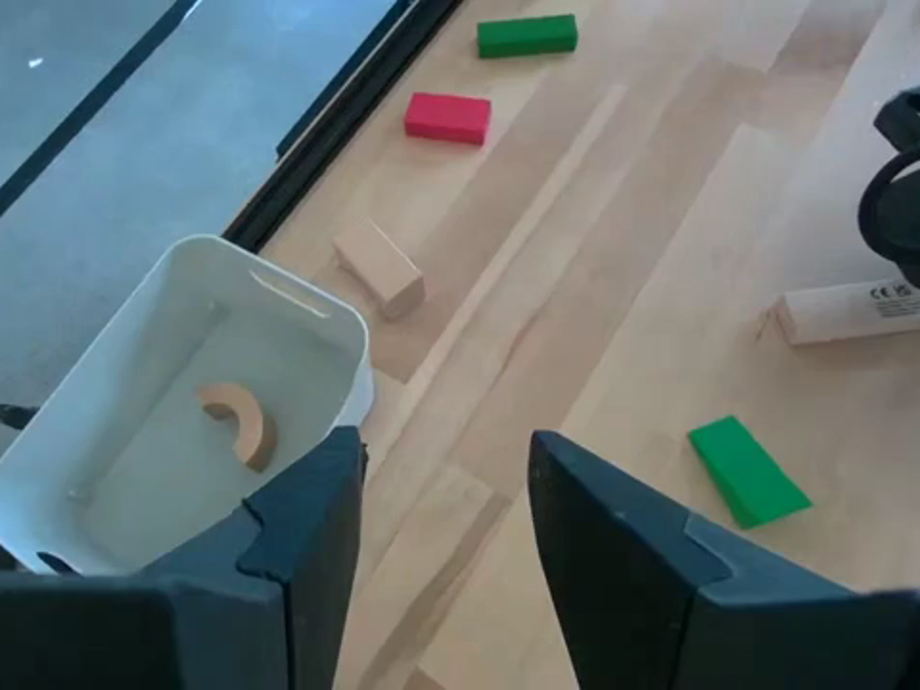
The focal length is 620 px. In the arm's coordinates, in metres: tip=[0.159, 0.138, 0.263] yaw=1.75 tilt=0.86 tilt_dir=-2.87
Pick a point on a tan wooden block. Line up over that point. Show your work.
Tan wooden block: at (374, 259)
Going straight down, the gripper lands at: (468, 620)
Gap right in the image ≈ -0.047 m
Gap up in the image ≈ 0.213 m
Image right, in the arm's axes = (cos(yaw), sin(yaw)) = (cos(1.75), sin(1.75)) = (-0.178, 0.984)
Image up, in the arm's axes = (-sin(yaw), cos(yaw)) = (-0.984, -0.178)
Move = gap right × image right + gap up × image up = -0.047 × (-0.178, 0.984) + 0.213 × (-0.984, -0.178) = (-0.201, -0.084) m
Goal = tip + move = (0.159, 0.138) + (-0.201, -0.084) = (-0.042, 0.054) m
Distance to move = √((-0.201)² + (-0.084)²) = 0.218 m
Lined up before the move (within 0.02 m)? 0.218 ≥ 0.02, so no
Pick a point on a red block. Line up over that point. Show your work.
Red block: at (447, 117)
Going straight down, the gripper lands at: (468, 620)
Gap right in the image ≈ 0.007 m, ignoring height (the point only appears left of the landing spot because of the viewpoint)
Gap up in the image ≈ 0.337 m
Image right, in the arm's axes = (cos(yaw), sin(yaw)) = (cos(1.75), sin(1.75)) = (-0.178, 0.984)
Image up, in the arm's axes = (-sin(yaw), cos(yaw)) = (-0.984, -0.178)
Move = gap right × image right + gap up × image up = 0.007 × (-0.178, 0.984) + 0.337 × (-0.984, -0.178) = (-0.333, -0.053) m
Goal = tip + move = (0.159, 0.138) + (-0.333, -0.053) = (-0.174, 0.085) m
Distance to move = √((-0.333)² + (-0.053)²) = 0.337 m
Lined up before the move (within 0.02 m)? 0.337 ≥ 0.02, so no
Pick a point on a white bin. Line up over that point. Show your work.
White bin: at (119, 476)
Going straight down, the gripper lands at: (468, 620)
Gap right in the image ≈ -0.217 m
Gap up in the image ≈ 0.088 m
Image right, in the arm's axes = (cos(yaw), sin(yaw)) = (cos(1.75), sin(1.75)) = (-0.178, 0.984)
Image up, in the arm's axes = (-sin(yaw), cos(yaw)) = (-0.984, -0.178)
Move = gap right × image right + gap up × image up = -0.217 × (-0.178, 0.984) + 0.088 × (-0.984, -0.178) = (-0.048, -0.229) m
Goal = tip + move = (0.159, 0.138) + (-0.048, -0.229) = (0.111, -0.091) m
Distance to move = √((-0.048)² + (-0.229)²) = 0.234 m
Lined up before the move (within 0.02 m)? 0.234 ≥ 0.02, so no
